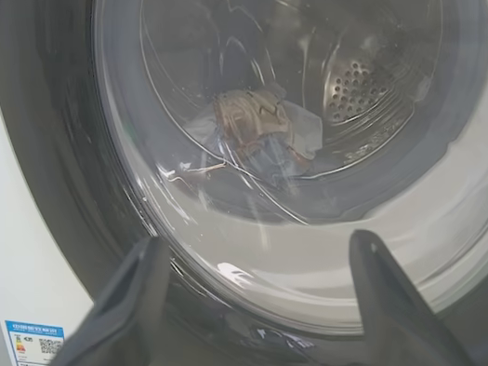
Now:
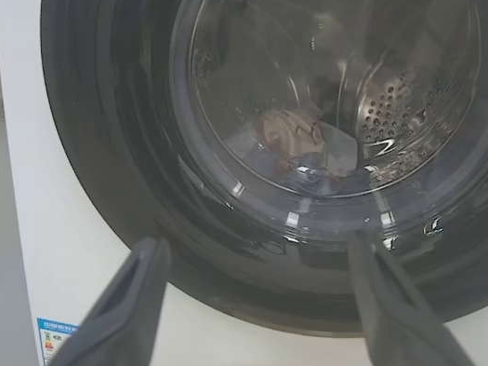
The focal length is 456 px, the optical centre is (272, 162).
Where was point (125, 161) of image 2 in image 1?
[77, 150]
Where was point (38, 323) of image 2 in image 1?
[7, 326]
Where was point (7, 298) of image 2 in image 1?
out of view
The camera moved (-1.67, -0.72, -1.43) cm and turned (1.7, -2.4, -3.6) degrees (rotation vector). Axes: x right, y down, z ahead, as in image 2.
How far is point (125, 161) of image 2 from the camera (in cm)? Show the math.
In image 1: (77, 150)
Lens distortion: small
With the camera's turn undone = (77, 150) rotated by (-1.7, 2.4, 3.6) degrees = (100, 152)
Disparity in x = 100 - 125 = -25 px
Pixels from centre = 100 - 272 = -172 px
Depth = (focal length * move right - pixels from centre * move ahead) / disparity = (456 * (-1.67) - (-172) * (-1.43)) / (-25) = (-761.52 - 245.96) / (-25) = -1007.48 / (-25) = 40.3 cm
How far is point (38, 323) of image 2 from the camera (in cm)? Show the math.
In image 1: (7, 326)
Lens distortion: too large to triangulate
Estimated depth ~ 52.2 cm
